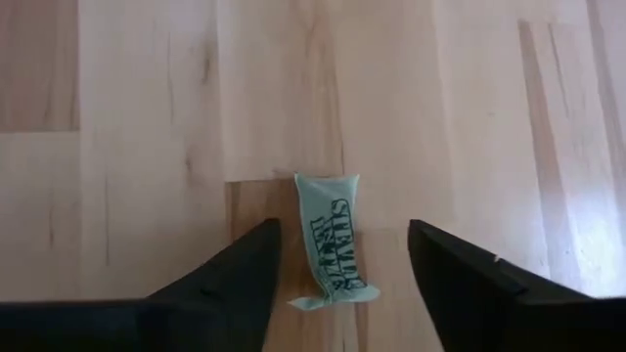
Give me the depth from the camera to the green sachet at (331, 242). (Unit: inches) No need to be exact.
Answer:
4
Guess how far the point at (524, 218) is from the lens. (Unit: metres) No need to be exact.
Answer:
0.13
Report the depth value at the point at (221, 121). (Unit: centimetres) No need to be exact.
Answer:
11
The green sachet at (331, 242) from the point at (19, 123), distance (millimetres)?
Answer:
104
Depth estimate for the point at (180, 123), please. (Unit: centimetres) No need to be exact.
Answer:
11
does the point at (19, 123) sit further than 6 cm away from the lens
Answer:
yes
